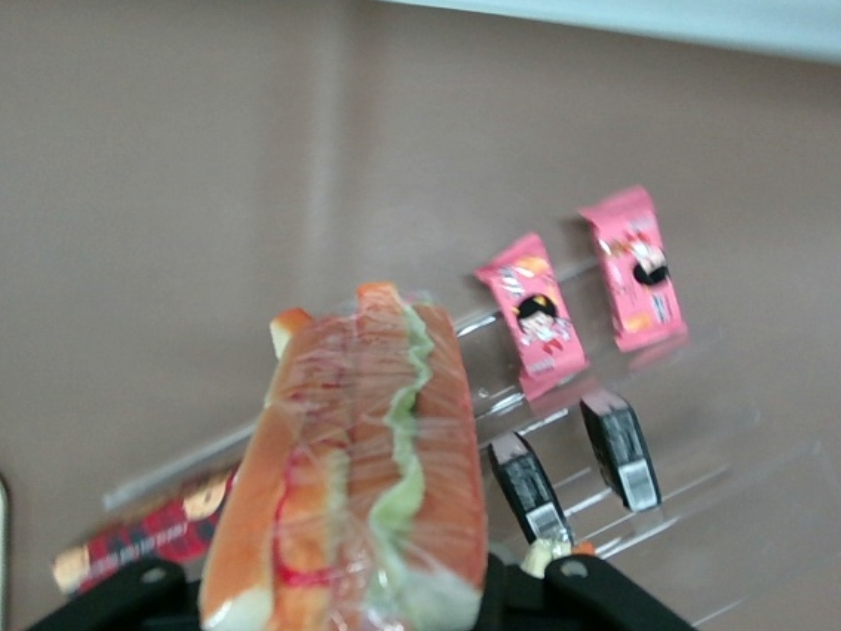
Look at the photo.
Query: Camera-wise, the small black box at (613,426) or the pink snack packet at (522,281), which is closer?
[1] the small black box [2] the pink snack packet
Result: [1]
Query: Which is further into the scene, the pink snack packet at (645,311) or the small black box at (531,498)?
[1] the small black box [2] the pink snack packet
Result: [2]
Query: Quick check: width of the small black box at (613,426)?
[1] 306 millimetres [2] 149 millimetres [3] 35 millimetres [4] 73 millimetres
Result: [3]
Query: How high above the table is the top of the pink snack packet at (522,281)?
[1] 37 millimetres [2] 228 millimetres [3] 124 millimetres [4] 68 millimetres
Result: [4]
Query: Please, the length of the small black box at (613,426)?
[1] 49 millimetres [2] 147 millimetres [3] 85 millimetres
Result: [3]
